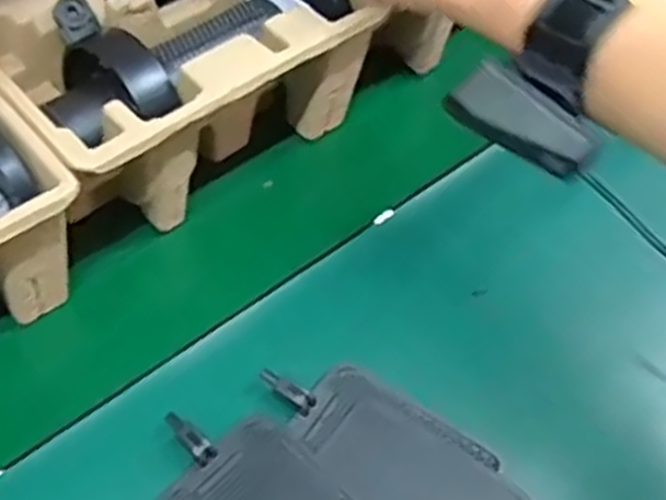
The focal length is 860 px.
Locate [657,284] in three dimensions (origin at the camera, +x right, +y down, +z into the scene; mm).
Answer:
(171, 18, 504)

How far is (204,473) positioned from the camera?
1.405 feet

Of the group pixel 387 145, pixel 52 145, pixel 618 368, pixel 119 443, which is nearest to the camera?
pixel 52 145

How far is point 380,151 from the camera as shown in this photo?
61.3 cm

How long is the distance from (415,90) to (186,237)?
207 mm

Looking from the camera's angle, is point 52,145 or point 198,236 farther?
point 198,236

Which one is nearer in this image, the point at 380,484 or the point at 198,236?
the point at 380,484

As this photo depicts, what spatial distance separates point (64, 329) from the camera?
493mm

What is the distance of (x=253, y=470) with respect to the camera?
1.416 ft

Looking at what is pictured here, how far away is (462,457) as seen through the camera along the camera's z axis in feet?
1.46

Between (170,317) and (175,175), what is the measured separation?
0.10 metres

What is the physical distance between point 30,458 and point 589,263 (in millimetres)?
328

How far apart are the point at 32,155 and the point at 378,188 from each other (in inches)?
10.34

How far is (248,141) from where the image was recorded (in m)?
0.57

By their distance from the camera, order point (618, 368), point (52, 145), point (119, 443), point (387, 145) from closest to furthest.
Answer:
1. point (52, 145)
2. point (119, 443)
3. point (618, 368)
4. point (387, 145)

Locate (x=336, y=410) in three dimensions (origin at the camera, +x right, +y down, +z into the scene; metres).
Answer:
(0.001, 0.083, 0.458)

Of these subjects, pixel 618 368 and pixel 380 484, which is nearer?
pixel 380 484

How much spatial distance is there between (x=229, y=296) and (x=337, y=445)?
0.14 metres

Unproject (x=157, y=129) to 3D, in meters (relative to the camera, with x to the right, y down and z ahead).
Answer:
(-0.090, -0.062, 0.431)

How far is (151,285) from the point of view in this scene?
52.5cm

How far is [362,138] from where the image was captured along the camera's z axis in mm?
608

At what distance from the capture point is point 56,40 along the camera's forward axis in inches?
19.21

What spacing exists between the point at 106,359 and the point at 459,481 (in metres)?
0.21
